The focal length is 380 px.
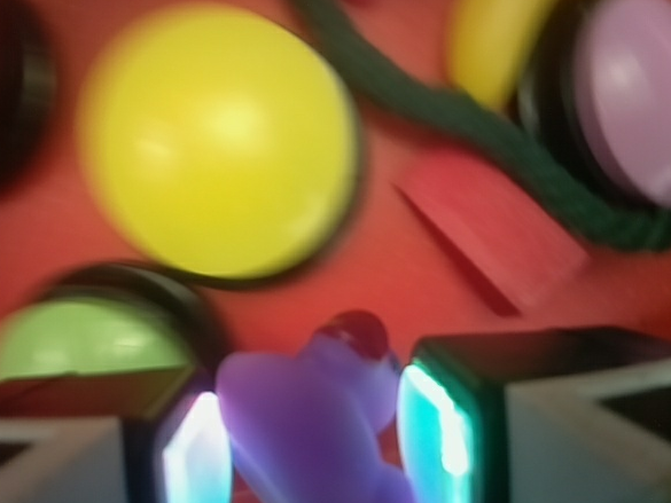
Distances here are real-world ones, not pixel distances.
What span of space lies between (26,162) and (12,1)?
0.055 metres

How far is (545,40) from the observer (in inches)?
4.48

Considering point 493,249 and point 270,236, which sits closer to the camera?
point 270,236

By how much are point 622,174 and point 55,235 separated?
0.616 feet

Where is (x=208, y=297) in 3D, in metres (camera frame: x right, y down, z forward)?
(-0.046, 0.017, 0.135)

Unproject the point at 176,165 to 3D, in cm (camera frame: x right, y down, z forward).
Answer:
(-4.1, -2.2, 9.5)

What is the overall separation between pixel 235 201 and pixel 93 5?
10.1cm

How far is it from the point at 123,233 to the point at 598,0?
0.171 meters

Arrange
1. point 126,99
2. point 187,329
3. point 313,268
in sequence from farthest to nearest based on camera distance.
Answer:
point 313,268
point 187,329
point 126,99

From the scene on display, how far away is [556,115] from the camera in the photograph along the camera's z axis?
0.114m

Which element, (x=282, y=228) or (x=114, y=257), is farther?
(x=114, y=257)

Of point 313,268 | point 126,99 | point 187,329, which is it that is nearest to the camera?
point 126,99

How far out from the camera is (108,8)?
0.124 metres

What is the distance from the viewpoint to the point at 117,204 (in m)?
0.097

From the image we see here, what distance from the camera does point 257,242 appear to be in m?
0.101

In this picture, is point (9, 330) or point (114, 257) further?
point (114, 257)

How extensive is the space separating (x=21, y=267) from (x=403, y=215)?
0.143 meters

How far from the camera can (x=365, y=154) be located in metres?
0.134

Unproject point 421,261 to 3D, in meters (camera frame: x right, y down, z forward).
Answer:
(0.031, 0.004, 0.139)

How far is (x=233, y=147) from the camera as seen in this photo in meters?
0.095

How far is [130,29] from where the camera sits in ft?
0.411

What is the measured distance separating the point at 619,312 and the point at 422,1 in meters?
0.138

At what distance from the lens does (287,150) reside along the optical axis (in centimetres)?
9.7
